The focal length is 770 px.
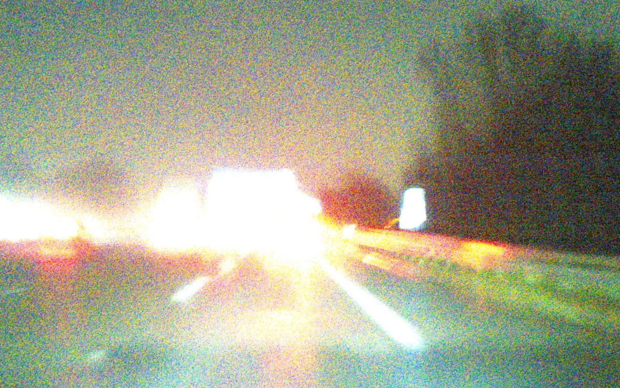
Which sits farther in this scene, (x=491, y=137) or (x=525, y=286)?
(x=491, y=137)

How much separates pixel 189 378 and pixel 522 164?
24.0 meters

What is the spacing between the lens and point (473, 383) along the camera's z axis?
7511mm

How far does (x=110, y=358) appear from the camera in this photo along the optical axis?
8651 millimetres

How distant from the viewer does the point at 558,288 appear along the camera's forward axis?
16.0 metres

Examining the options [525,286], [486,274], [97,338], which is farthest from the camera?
[486,274]

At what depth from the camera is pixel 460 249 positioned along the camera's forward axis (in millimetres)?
38713

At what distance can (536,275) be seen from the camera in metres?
17.7

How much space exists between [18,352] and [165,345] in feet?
5.70

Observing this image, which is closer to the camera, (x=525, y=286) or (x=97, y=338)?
(x=97, y=338)

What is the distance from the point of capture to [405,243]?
39197 mm

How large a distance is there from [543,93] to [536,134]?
1.30 meters

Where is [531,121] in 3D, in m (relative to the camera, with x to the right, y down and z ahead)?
(7.30, -2.27, 25.51)

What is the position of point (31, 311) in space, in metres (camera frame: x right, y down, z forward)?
(-4.84, 1.94, 13.24)

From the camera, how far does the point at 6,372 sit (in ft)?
25.8

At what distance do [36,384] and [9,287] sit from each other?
1184 centimetres

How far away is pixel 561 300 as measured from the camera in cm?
1396

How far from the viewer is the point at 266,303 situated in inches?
581

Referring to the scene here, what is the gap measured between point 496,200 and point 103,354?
23096 mm

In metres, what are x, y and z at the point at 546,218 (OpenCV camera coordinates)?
(8.06, 0.80, 26.34)

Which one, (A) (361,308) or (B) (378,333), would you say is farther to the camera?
(A) (361,308)

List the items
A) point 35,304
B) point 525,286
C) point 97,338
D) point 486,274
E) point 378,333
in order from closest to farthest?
point 97,338 < point 378,333 < point 35,304 < point 525,286 < point 486,274

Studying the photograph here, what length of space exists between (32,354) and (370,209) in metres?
31.2
